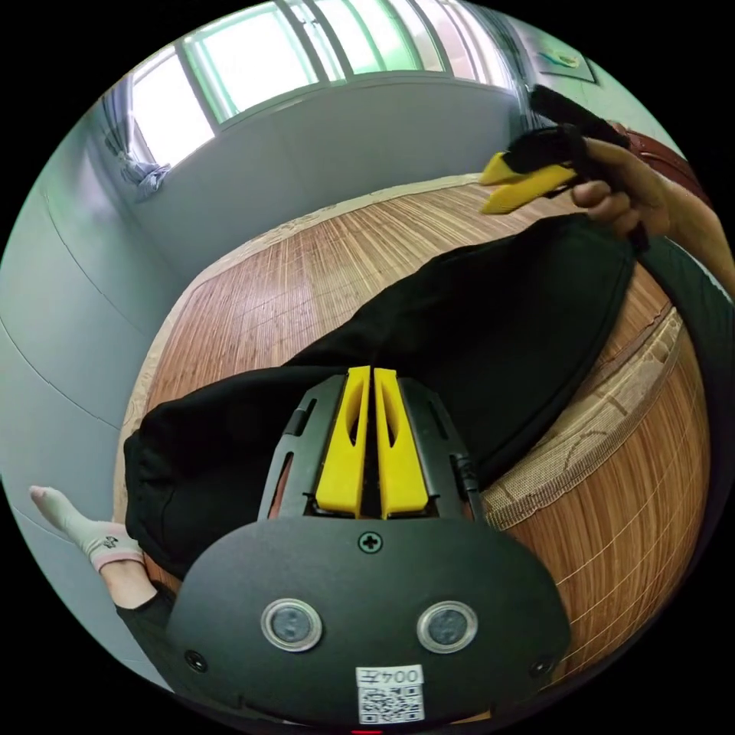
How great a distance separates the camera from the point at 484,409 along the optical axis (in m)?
0.18

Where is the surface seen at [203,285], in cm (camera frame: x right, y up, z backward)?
(-60.8, 32.5, -61.2)

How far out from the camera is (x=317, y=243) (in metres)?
0.51

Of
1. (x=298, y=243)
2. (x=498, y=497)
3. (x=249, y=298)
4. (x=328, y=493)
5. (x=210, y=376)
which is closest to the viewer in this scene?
(x=328, y=493)

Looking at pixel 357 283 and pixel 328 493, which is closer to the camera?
pixel 328 493

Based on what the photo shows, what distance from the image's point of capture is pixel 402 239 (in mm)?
412

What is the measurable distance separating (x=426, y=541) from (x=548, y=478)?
0.537ft

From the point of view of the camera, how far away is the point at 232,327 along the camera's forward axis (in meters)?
0.40

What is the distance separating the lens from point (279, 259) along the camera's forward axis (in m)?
0.52

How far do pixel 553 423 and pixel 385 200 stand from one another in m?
0.78

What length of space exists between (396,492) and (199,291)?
0.87 meters

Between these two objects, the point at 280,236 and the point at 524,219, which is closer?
the point at 524,219

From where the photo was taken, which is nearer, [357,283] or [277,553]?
[277,553]

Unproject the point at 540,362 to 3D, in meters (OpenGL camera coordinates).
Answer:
(0.171, 0.012, -0.176)

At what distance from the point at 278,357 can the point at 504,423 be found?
0.991 ft

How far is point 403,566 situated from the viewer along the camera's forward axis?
0.04 meters

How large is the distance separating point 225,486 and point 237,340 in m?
0.28

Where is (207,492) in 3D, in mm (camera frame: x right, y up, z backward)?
(-189, -138, -186)

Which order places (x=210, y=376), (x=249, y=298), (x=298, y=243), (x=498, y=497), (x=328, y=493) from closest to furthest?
(x=328, y=493) → (x=498, y=497) → (x=210, y=376) → (x=249, y=298) → (x=298, y=243)

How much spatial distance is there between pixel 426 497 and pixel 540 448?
16.1cm

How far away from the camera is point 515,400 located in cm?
17.2

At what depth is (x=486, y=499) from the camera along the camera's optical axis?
0.465 feet

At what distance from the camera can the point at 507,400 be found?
175mm
